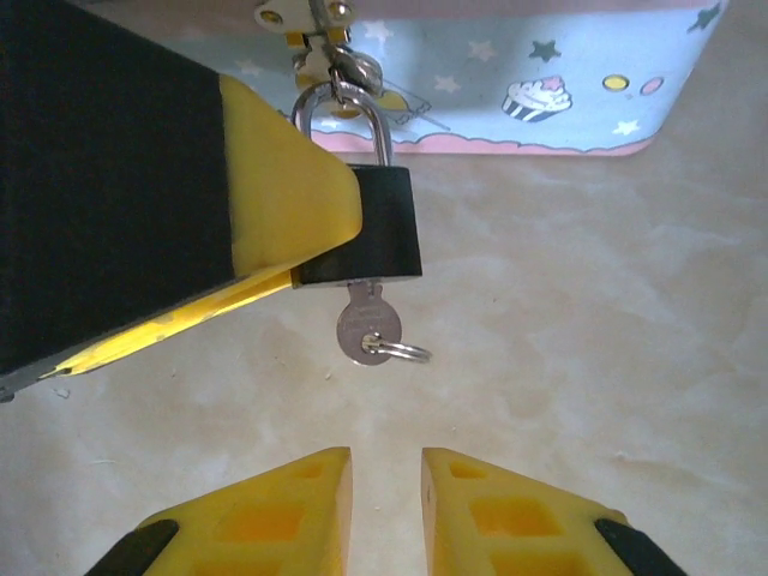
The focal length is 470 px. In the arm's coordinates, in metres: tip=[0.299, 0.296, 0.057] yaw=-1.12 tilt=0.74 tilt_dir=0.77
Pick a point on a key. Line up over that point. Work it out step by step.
Key: at (364, 327)
Going straight down, the gripper lands at: (430, 451)
Gap right in the picture ≈ -0.009 m
Gap up in the picture ≈ 0.031 m
Picture right, in the arm's axes = (cos(yaw), sin(yaw)) = (cos(-1.12), sin(-1.12)) = (0.436, -0.900)
Picture up, in the arm's axes = (-sin(yaw), cos(yaw)) = (0.900, 0.436)
Move = gap right × picture right + gap up × picture up = -0.009 × (0.436, -0.900) + 0.031 × (0.900, 0.436) = (0.024, 0.022) m
Target = tip + move = (0.299, 0.296) + (0.024, 0.022) = (0.323, 0.318) m
Length of the move = √(0.024² + 0.022²) = 0.033 m
Lined up already (within 0.02 m)? 0.033 ≥ 0.02, so no
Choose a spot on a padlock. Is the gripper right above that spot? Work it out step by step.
Padlock: at (375, 228)
Going straight down, the gripper lands at: (430, 451)
Gap right in the picture ≈ -0.003 m
Gap up in the picture ≈ 0.053 m
Picture right, in the arm's axes = (cos(yaw), sin(yaw)) = (cos(-1.12), sin(-1.12)) = (0.436, -0.900)
Picture up, in the arm's axes = (-sin(yaw), cos(yaw)) = (0.900, 0.436)
Move = gap right × picture right + gap up × picture up = -0.003 × (0.436, -0.900) + 0.053 × (0.900, 0.436) = (0.046, 0.026) m
Target = tip + move = (0.299, 0.296) + (0.046, 0.026) = (0.345, 0.322) m
Length of the move = √(0.046² + 0.026²) = 0.053 m
Lined up (within 0.02 m)? 0.053 ≥ 0.02, so no
